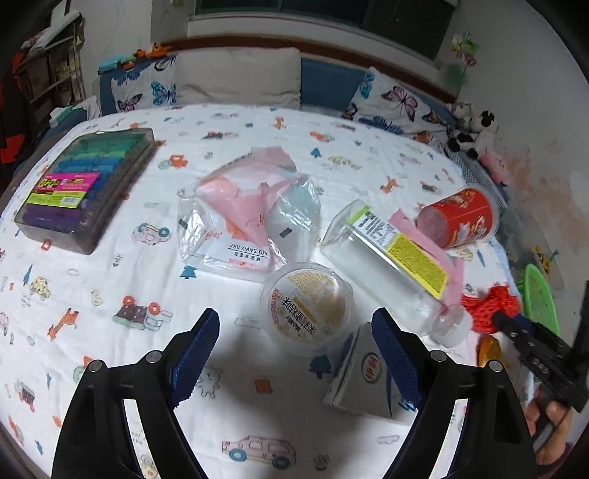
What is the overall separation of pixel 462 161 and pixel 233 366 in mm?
1381

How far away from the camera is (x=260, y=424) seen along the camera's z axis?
13.0 centimetres

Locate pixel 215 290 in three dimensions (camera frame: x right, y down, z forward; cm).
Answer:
(-6.7, 3.4, 18.5)

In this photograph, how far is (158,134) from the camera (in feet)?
1.007

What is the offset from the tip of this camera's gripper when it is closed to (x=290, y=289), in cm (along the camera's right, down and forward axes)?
(-0.2, -0.7, 2.8)

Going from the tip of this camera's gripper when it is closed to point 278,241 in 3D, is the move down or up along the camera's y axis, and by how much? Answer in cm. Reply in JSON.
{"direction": "up", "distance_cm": 4.3}

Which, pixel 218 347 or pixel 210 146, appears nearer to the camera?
pixel 218 347

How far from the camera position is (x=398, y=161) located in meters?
0.369

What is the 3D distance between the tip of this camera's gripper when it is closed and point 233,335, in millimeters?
68

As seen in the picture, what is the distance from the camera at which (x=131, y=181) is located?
0.241m

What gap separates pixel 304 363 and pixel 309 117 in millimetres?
435

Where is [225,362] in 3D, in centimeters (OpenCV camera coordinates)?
(-5.3, 8.5, 15.3)

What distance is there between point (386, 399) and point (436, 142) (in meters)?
1.256

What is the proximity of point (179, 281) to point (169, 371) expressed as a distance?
0.135m

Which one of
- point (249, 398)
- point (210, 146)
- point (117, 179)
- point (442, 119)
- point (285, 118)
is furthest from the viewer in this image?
point (442, 119)

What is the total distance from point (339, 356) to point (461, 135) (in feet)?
4.700

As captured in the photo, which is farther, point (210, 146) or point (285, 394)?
point (210, 146)

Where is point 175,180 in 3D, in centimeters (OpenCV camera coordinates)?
(-15.1, -9.0, 25.3)

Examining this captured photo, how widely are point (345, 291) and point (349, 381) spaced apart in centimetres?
6.8

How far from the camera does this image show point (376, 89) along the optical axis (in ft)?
2.754

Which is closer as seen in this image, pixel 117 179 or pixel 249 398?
pixel 249 398

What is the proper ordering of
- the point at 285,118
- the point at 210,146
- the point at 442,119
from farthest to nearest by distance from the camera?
the point at 442,119 > the point at 285,118 > the point at 210,146

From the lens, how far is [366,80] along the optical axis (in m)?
0.843

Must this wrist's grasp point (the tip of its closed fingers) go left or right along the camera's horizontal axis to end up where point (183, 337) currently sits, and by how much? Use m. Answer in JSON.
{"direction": "left", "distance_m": 0.046}

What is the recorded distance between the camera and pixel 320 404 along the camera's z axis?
145 millimetres

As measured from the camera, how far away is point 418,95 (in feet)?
2.992

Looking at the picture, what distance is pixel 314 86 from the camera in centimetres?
90.3
